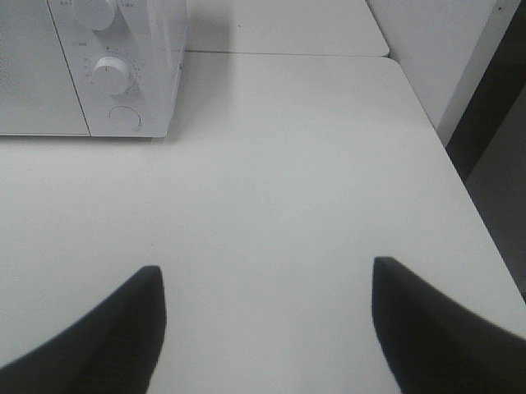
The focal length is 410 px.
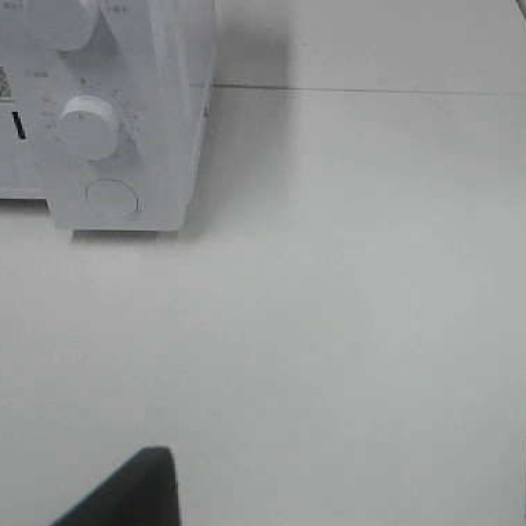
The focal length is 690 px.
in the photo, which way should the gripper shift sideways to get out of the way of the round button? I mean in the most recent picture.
Right
